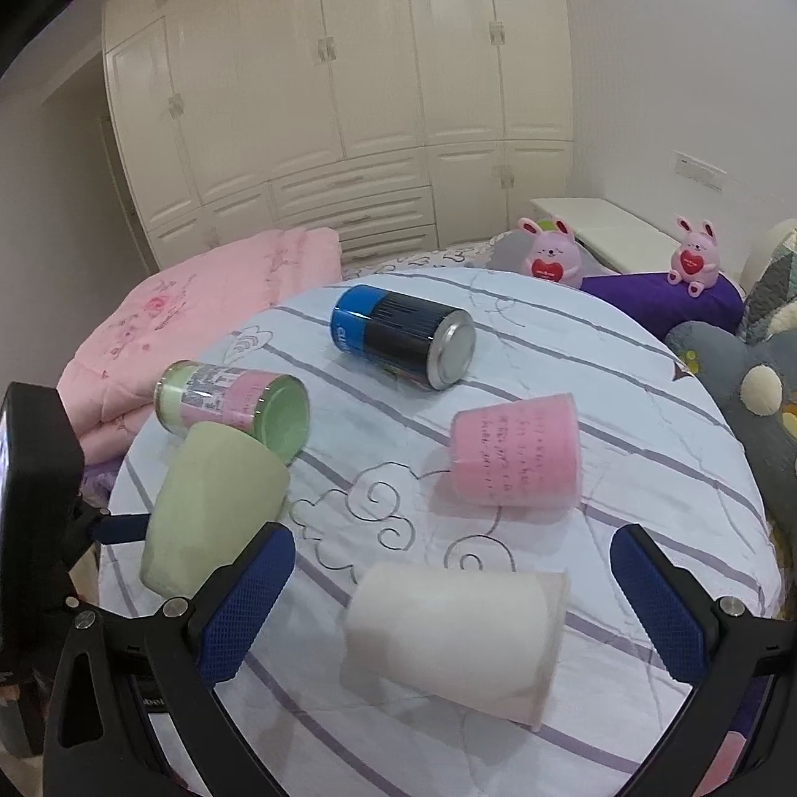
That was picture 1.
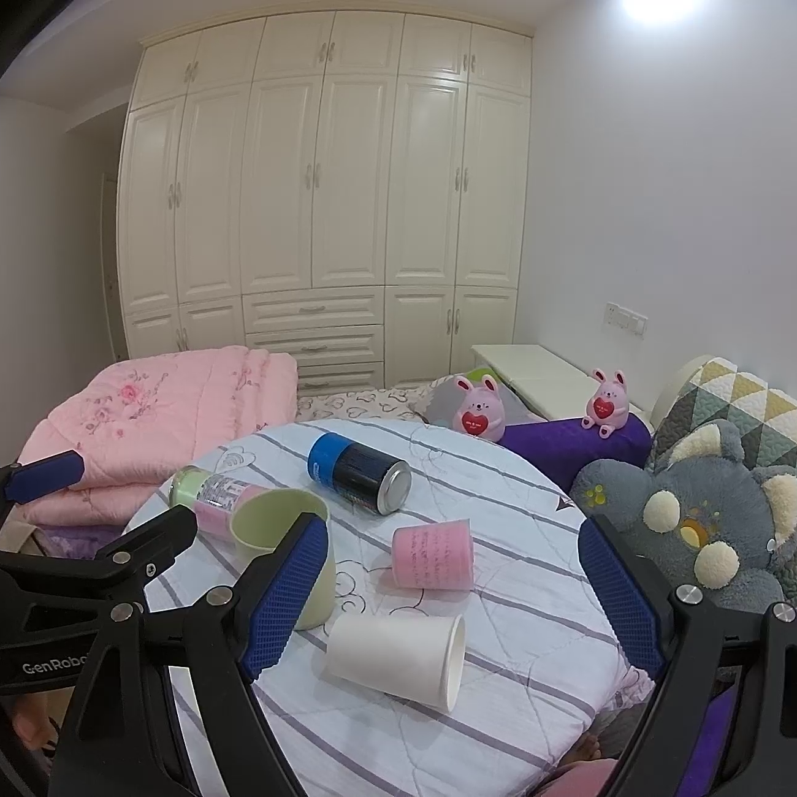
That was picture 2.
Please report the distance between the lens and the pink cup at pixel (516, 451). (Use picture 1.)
18.8 cm

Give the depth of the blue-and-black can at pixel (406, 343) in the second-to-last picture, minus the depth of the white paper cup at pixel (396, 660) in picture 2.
6.6 cm

